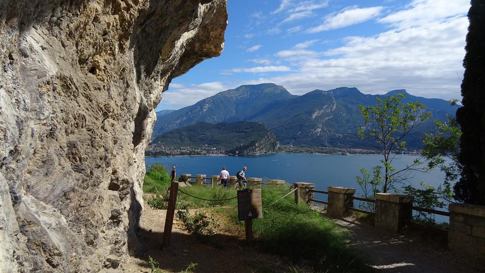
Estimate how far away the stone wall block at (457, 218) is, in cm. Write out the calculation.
Opposite edges: (449, 218), (464, 218)
True span ≈ 31.4 cm
Span in pixels = 464 − 449 = 15 px
Focal length ≈ 330 px
Depth = focal length × true span / span in pixels = 330 × 31.4 / 15 = 690.8 cm
